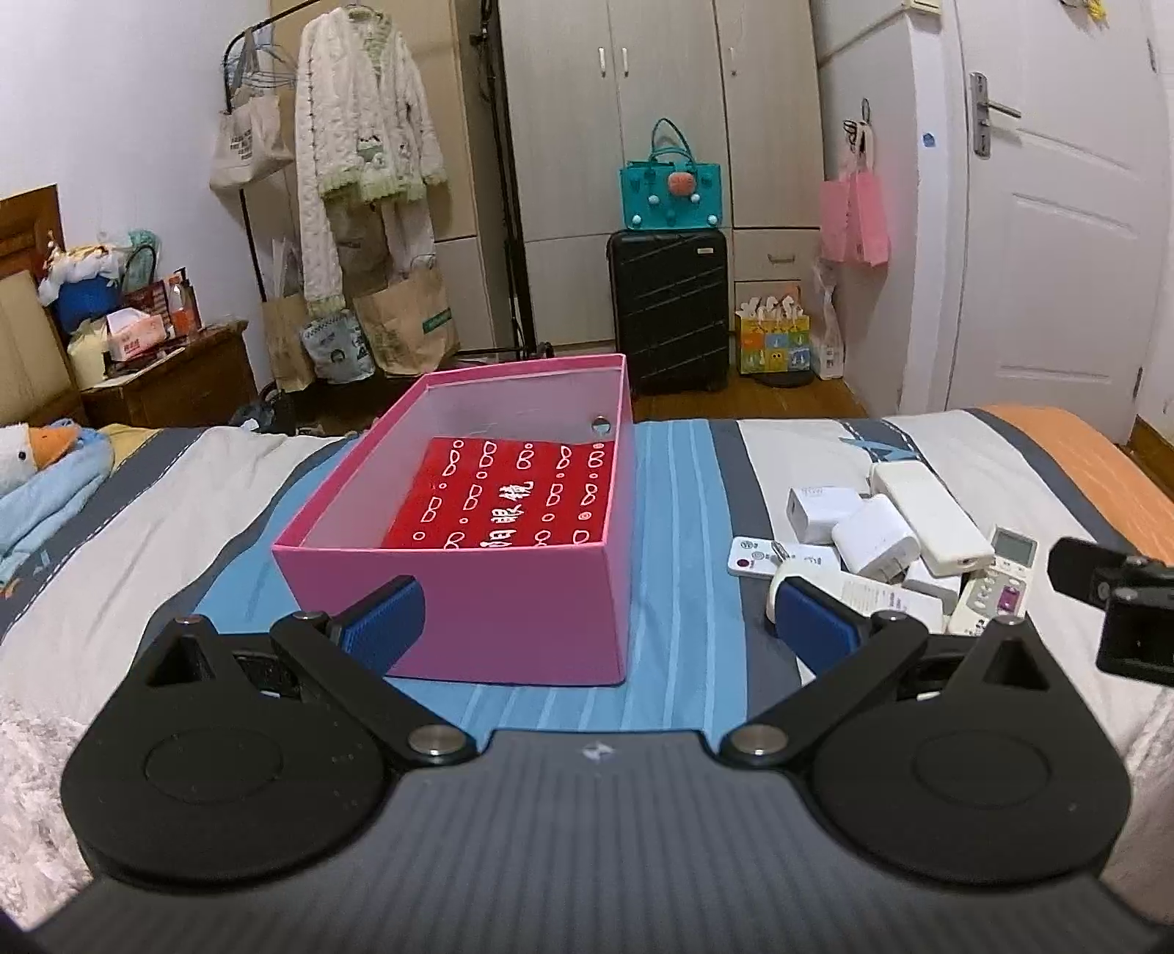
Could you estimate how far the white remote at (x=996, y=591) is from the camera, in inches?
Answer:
11.3
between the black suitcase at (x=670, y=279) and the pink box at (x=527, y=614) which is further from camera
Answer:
black suitcase
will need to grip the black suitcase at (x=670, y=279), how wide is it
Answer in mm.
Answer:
357
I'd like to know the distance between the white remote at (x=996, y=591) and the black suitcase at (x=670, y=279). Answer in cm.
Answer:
144.6
